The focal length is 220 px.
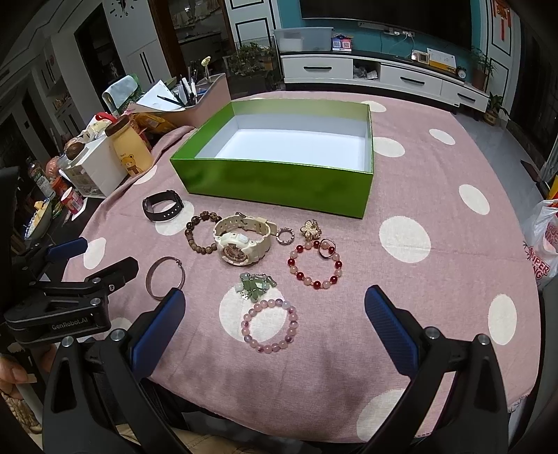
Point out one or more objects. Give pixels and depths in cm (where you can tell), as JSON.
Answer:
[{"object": "brown bead bracelet", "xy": [201, 235]}, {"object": "cream watch", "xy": [241, 243], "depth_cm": 21.7}, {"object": "red-pink bead bracelet", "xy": [315, 265]}, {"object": "silver bangle", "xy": [165, 278]}, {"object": "gold flower brooch", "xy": [311, 229], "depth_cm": 24.6}, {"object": "pale pink bracelet", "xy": [269, 326]}]

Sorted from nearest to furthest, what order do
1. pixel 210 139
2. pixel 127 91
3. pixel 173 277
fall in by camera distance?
pixel 173 277 → pixel 210 139 → pixel 127 91

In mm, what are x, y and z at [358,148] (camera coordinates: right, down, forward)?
(146, -138, 342)

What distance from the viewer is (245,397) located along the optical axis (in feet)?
0.510

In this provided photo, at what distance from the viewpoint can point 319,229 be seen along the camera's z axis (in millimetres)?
252

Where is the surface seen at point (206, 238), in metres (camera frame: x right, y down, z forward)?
(-0.092, 0.015, 0.276)

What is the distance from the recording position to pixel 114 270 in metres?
0.126

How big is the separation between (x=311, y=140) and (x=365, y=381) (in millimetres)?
377

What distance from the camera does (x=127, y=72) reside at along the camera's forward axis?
183.5cm

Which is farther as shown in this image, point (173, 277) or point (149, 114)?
point (149, 114)

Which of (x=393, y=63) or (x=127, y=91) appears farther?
(x=393, y=63)

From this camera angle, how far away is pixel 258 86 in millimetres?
1530

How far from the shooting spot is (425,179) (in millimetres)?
283

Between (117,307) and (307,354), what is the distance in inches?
10.23

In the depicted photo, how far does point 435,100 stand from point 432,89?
0.424 ft

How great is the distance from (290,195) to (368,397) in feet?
0.798

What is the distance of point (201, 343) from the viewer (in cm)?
19.3

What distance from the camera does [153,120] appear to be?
1.400 ft
